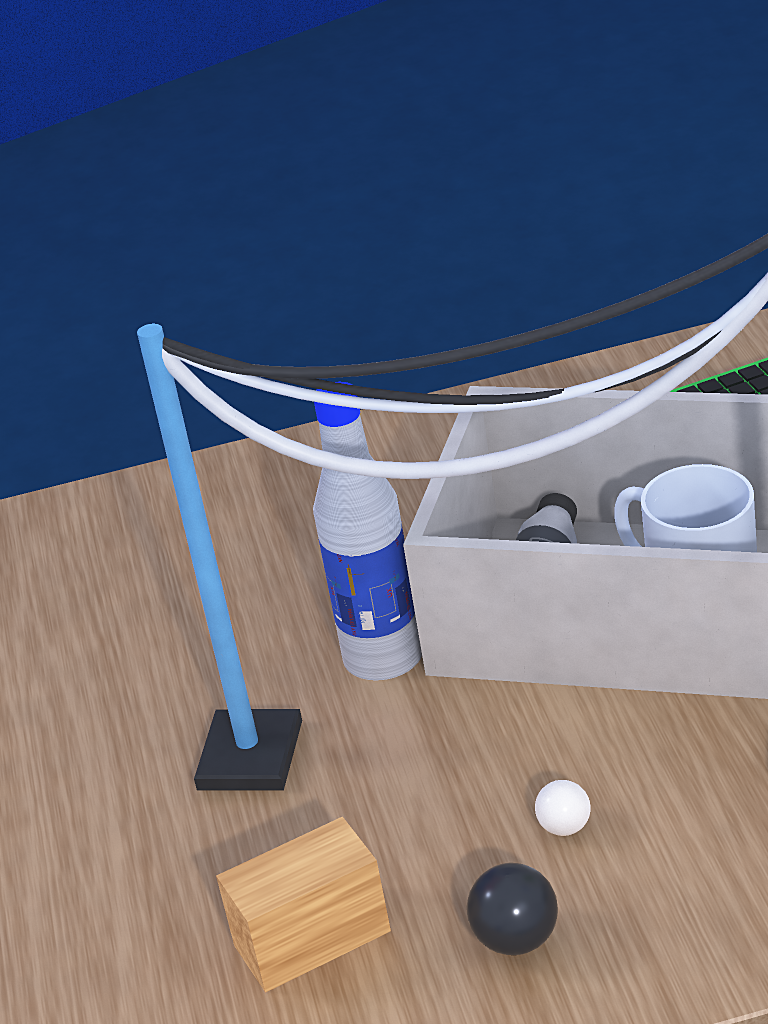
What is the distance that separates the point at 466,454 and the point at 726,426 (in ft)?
0.635

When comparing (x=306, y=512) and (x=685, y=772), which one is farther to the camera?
(x=306, y=512)

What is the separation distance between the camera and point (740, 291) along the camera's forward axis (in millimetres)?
3506

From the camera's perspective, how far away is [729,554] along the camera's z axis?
1504 millimetres

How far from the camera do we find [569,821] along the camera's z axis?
146.1 centimetres

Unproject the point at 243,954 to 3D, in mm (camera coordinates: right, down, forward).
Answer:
(-89, 281, 1426)

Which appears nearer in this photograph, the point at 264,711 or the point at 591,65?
the point at 264,711

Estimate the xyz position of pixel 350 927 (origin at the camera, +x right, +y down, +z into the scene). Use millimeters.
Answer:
(-21, 262, 1416)

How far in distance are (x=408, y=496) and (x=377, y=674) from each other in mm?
227

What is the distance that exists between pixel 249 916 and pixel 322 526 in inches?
12.20

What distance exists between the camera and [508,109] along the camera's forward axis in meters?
4.133

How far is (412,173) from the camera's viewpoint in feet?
13.066

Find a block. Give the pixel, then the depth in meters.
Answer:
(304, 903), 1.387 meters

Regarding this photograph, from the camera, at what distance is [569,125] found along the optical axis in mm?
4047

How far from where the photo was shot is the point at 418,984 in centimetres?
139.6

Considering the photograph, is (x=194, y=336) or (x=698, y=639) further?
(x=194, y=336)

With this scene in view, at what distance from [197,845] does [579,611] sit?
30.8cm

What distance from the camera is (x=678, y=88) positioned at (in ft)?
13.465
